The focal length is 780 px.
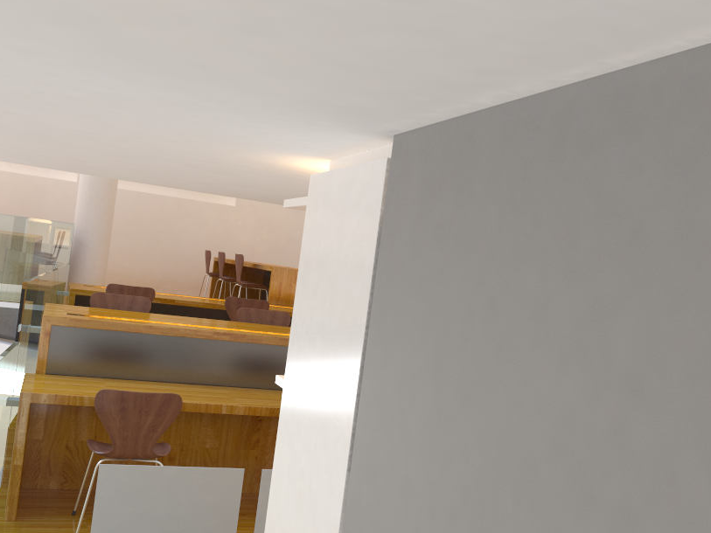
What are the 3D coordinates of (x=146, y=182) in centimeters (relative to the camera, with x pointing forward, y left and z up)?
(237, 64, 26)

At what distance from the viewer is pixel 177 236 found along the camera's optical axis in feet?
36.1

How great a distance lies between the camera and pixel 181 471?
8.07 ft

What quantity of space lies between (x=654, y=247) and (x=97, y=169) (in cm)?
187

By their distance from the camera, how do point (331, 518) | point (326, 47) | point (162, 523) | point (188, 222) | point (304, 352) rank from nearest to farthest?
point (326, 47), point (331, 518), point (304, 352), point (162, 523), point (188, 222)

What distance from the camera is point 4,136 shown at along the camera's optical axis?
5.37ft

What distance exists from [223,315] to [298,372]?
6378mm

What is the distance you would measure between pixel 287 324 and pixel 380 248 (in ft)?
14.8

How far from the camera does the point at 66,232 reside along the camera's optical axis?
23.1ft

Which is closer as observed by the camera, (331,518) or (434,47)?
(434,47)

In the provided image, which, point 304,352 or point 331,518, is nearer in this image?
point 331,518

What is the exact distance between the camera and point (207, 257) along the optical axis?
10.2 meters

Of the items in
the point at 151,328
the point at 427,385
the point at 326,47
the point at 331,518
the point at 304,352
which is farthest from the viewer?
the point at 151,328

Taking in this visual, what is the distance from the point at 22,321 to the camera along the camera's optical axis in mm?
4240

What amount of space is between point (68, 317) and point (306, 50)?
3.78 metres

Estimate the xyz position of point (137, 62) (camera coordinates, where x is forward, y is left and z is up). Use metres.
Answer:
(0.81, 0.23, 0.21)

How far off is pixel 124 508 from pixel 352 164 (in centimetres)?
164

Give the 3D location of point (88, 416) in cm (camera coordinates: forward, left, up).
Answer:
(415, 144, -81)

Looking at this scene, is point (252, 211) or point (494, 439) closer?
point (494, 439)

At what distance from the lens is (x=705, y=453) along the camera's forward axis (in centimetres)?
50

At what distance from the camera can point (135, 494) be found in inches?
94.9

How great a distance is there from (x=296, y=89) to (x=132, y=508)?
6.37 feet

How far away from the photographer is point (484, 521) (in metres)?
0.72
